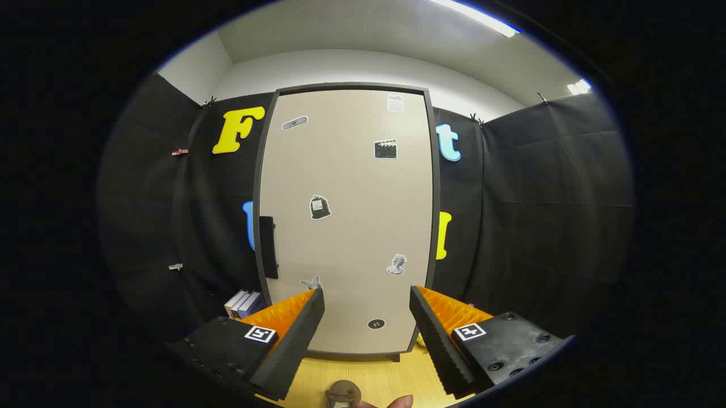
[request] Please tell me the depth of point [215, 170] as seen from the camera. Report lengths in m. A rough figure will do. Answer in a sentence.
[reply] In this image, the depth of point [215, 170] is roughly 0.73 m.
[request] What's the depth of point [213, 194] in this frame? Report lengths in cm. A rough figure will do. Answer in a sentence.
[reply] Along the camera's viewing axis, point [213, 194] is 73 cm out.
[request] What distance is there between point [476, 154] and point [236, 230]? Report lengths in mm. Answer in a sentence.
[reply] Point [476, 154] and point [236, 230] sit about 1394 mm from each other.
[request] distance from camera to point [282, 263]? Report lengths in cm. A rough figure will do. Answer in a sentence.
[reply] In this image, the depth of point [282, 263] is roughly 38 cm.
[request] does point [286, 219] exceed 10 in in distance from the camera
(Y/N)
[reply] Y
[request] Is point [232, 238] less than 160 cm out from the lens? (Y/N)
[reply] Y
